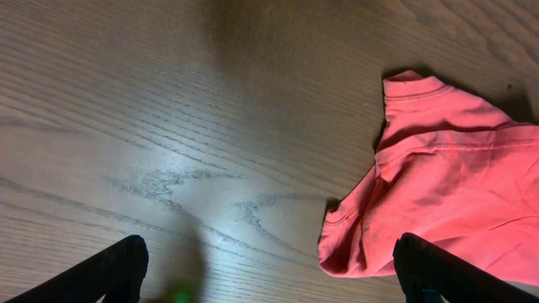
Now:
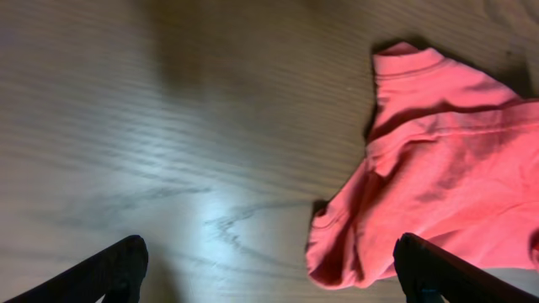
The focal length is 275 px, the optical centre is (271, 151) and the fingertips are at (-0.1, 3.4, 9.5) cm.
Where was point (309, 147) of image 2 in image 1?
[327, 150]
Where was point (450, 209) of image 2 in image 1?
[446, 215]
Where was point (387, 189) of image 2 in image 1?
[391, 192]
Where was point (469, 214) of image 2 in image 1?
[467, 222]
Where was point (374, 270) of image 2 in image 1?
[375, 261]
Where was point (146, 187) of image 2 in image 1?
[194, 168]
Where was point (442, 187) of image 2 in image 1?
[439, 194]
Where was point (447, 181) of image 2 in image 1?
[443, 189]
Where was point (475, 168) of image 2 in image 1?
[469, 180]
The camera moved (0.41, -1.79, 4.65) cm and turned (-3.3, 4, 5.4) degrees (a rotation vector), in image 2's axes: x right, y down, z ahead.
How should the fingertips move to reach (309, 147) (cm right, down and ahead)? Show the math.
Match in image 1: (327, 150)
Lens distortion: small
Corrected for the turn = (327, 150) rotated by (3.3, -4, -5.4) degrees = (306, 130)
Disparity in y = 130 - 147 = -17 px
Pixels from centre = 130 - 151 = -21 px
Depth = (focal length * move down - pixels from centre * move ahead) / disparity = (275 * (-1.79) - (-21) * 4.65) / (-17) = (-492.25 - (-97.65)) / (-17) = -394.6 / (-17) = 23.2 cm
Right of the camera = (x - centre x) * depth / focal length = (309 - 271) * 23.2 / 275 = 3.2 cm
Down from the camera = (y - centre y) * depth / focal length = (147 - 151) * 23.2 / 275 = -0.3 cm
From the fingertips = (right, down, depth) - fingertips = (3.2, -0.3, 23.2) - (-0.1, 3.4, 9.5) = (3.3, -3.7, 13.7) cm
Is that point where the fingertips would close? no
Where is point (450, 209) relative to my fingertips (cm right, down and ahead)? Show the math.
Match in image 1: (446, 215)
Lens distortion: small
Corrected for the turn = (446, 215) rotated by (3.3, -4, -5.4) degrees = (423, 181)
Disparity in y = 181 - 209 = -28 px
Pixels from centre = 181 - 151 = 30 px
Depth = (focal length * move down - pixels from centre * move ahead) / disparity = (275 * (-1.79) - 30 * 4.65) / (-28) = (-492.25 - 139.5) / (-28) = -631.75 / (-28) = 22.6 cm
Right of the camera: about 14.9 cm
Down from the camera: about 4.8 cm
From the fingertips = (right, down, depth) - fingertips = (14.9, 4.8, 22.6) - (-0.1, 3.4, 9.5) = (15.0, 1.4, 13.1) cm
Is that point where the fingertips would close? no
